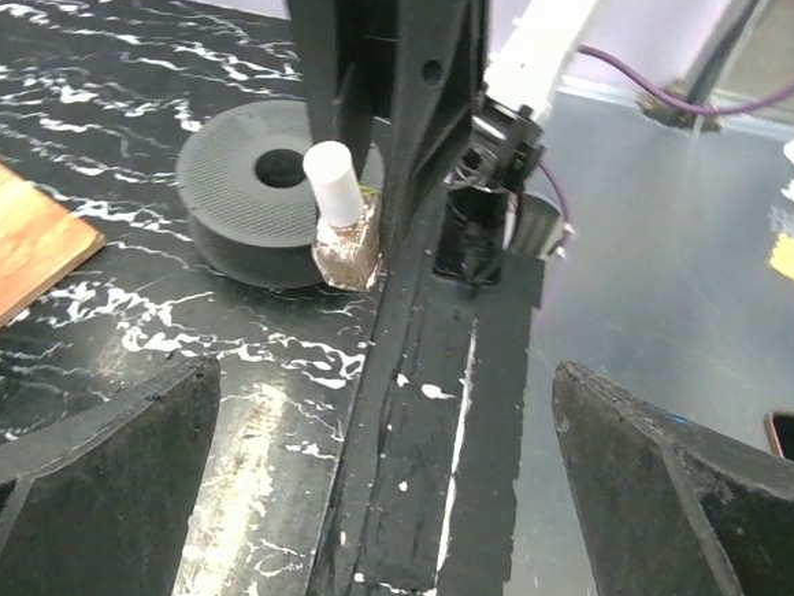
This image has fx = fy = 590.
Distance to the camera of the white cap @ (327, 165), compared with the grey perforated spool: closer.
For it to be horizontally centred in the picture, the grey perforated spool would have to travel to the right.
